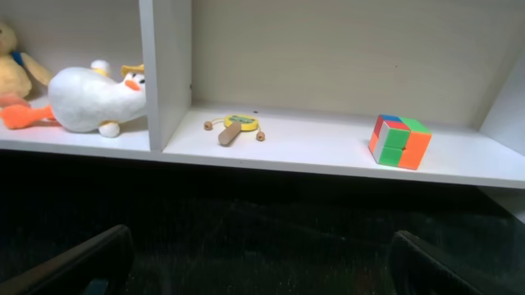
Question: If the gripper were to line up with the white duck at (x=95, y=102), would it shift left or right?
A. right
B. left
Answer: B. left

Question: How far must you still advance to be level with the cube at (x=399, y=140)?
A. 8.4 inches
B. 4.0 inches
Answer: A. 8.4 inches

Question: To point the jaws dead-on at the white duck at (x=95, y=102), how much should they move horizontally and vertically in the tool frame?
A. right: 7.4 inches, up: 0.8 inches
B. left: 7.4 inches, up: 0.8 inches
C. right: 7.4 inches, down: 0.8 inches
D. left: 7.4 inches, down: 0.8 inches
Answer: D. left: 7.4 inches, down: 0.8 inches

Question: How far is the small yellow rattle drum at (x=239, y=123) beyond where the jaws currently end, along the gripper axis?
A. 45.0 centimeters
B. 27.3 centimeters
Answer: B. 27.3 centimeters

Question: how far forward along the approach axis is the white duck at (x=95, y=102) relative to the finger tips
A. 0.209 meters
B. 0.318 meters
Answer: A. 0.209 meters

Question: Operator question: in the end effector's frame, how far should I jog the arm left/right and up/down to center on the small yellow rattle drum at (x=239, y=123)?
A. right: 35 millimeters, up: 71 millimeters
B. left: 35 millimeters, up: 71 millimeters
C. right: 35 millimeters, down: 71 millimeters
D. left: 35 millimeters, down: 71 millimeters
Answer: D. left: 35 millimeters, down: 71 millimeters

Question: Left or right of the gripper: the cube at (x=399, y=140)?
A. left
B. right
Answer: B. right

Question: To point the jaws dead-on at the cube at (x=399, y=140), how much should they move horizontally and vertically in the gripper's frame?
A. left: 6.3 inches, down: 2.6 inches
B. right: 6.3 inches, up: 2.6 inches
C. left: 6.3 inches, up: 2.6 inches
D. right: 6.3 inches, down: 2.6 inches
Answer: D. right: 6.3 inches, down: 2.6 inches

